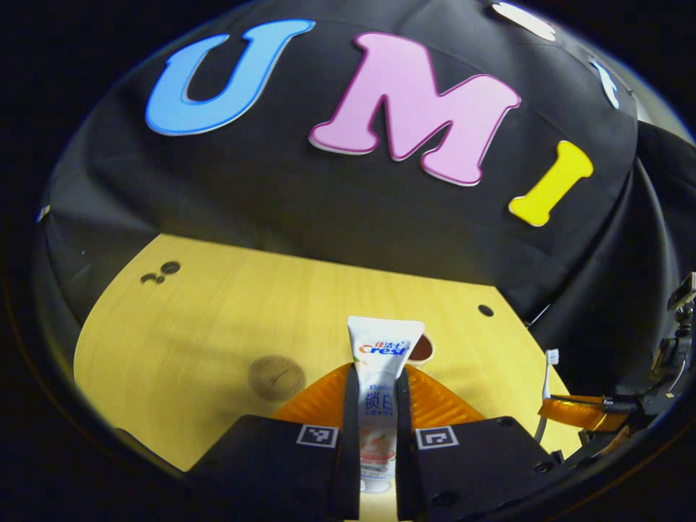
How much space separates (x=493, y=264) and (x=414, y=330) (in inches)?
24.44

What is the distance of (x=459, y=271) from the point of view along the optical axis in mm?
625

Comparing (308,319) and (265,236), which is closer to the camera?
(308,319)

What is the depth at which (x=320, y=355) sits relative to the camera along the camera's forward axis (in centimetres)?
36.6

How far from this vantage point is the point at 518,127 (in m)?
0.315

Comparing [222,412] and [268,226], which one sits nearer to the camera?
[222,412]

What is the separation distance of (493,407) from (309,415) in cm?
42.4

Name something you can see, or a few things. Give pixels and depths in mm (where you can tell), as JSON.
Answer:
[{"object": "white toothpaste tube", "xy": [383, 356], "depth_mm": 121}, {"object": "coaster", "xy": [276, 377], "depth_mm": 309}, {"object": "cup", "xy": [423, 349]}]

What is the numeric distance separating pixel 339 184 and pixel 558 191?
574mm

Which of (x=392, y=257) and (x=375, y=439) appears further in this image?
(x=392, y=257)

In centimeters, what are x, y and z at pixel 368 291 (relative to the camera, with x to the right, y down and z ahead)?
(4.9, 8.3, 55.7)

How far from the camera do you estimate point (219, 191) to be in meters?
0.428

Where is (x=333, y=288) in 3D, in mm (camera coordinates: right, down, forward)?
(-35, 73, 534)

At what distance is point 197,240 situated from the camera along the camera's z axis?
21.43 inches

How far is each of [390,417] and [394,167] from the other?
439 mm

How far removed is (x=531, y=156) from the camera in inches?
13.99

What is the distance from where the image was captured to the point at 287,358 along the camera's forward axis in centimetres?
34.6

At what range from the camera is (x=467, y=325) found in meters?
0.502
